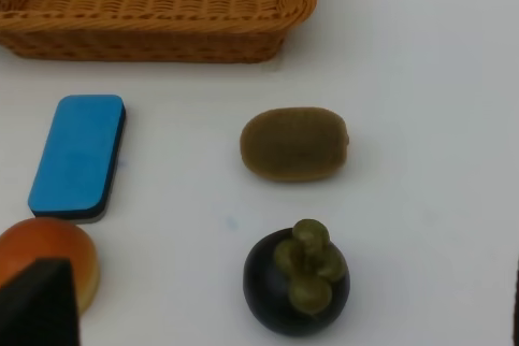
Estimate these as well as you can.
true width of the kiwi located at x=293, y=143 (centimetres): 5
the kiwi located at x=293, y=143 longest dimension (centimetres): 8
